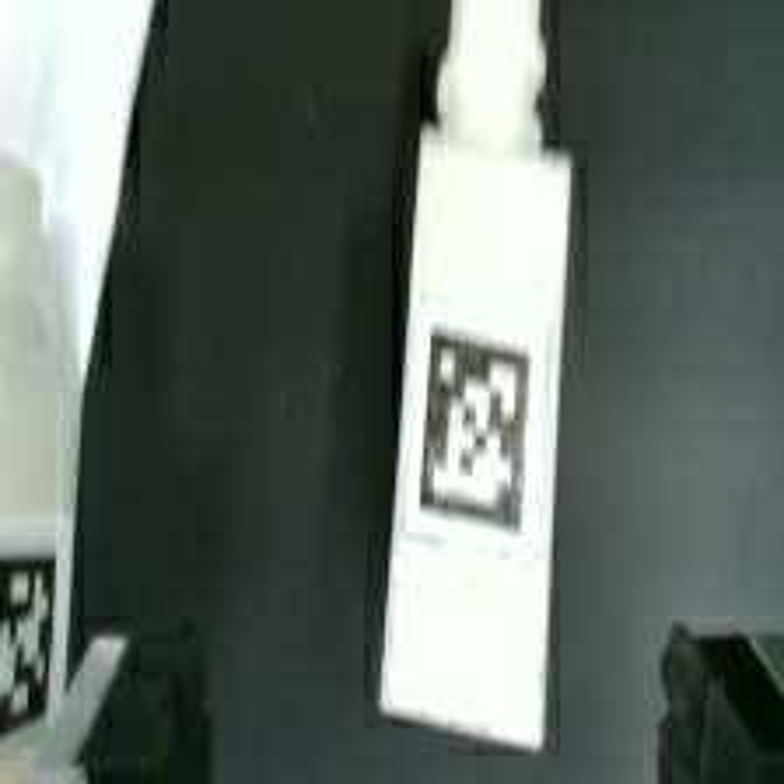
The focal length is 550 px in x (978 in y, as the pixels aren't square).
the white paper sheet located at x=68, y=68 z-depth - 14.2 centimetres
